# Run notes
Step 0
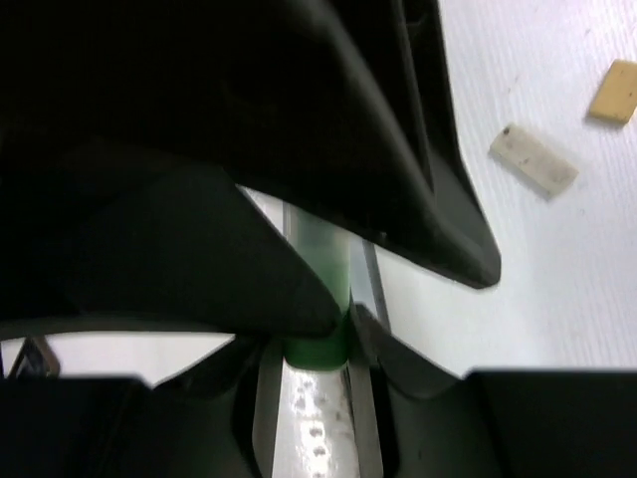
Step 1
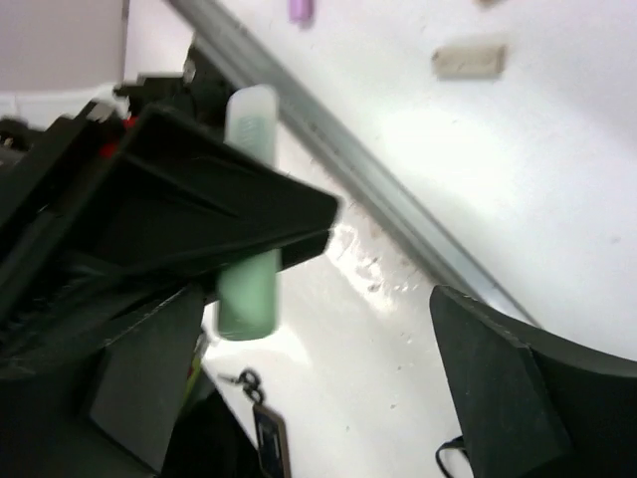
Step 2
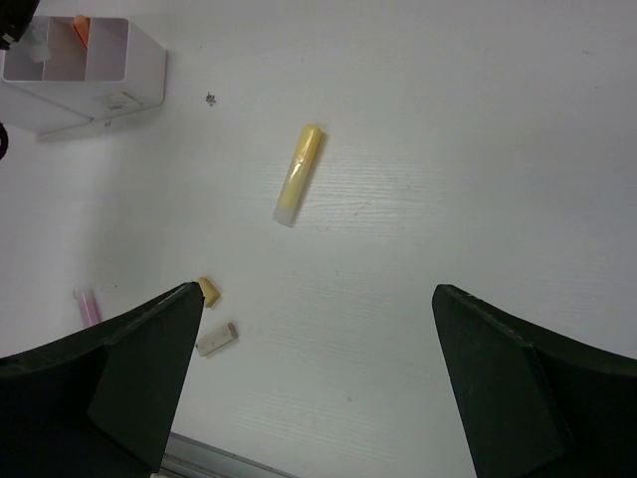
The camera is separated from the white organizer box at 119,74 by 55.0 centimeters.
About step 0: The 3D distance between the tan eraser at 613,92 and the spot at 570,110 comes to 2.3 centimeters.
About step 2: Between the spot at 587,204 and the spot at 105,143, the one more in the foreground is the spot at 587,204.
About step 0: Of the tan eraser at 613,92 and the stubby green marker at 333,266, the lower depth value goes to the stubby green marker.
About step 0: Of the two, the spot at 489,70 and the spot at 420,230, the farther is the spot at 489,70.
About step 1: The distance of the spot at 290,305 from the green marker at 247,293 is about 43.4 centimeters.
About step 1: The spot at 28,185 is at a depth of 11.9 centimeters.
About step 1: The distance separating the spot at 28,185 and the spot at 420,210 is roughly 32.8 centimeters.
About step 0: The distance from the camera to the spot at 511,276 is 26.9 centimeters.
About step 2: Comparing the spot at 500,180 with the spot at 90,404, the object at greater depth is the spot at 500,180.
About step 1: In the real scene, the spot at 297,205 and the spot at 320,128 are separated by 31.2 centimeters, point to point.
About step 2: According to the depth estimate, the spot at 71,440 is 7.4 centimeters from the camera.
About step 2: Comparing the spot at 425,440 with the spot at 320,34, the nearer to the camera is the spot at 425,440.
